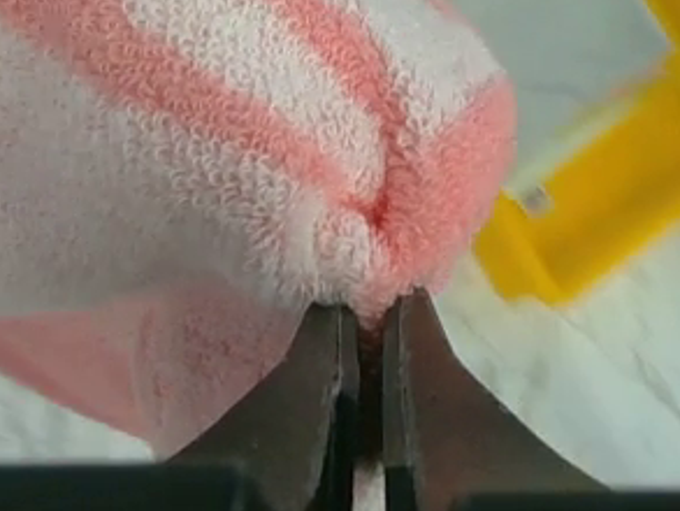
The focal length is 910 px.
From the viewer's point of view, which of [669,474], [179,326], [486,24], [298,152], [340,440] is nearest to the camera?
[340,440]

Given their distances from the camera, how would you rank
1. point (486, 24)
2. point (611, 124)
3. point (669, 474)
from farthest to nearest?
point (611, 124)
point (669, 474)
point (486, 24)

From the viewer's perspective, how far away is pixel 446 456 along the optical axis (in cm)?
7.9

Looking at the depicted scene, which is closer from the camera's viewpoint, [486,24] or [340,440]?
[340,440]

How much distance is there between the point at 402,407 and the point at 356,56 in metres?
0.065

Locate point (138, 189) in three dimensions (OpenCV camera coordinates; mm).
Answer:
(-30, -10, 138)

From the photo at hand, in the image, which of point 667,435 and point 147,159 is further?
point 667,435

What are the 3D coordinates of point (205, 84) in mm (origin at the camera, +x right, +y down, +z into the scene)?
(-20, -25, 132)

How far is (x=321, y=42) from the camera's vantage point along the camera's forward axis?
0.137m

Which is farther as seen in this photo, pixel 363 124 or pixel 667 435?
pixel 667 435

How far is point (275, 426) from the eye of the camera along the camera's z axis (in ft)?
0.287

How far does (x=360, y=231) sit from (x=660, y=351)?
62.9 centimetres

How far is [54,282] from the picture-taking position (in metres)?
0.153

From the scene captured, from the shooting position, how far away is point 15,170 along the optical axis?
146 mm

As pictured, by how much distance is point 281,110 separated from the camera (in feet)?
0.434

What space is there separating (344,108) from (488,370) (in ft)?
1.671

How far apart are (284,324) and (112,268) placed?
0.033 metres

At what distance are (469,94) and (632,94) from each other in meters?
0.667

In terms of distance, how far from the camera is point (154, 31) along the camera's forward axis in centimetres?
13.4

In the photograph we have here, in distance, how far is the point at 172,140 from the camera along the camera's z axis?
0.133 m

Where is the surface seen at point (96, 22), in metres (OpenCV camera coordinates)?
(-0.036, -0.035, 0.135)

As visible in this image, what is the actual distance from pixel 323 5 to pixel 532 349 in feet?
1.756

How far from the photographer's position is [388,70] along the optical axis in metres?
0.138
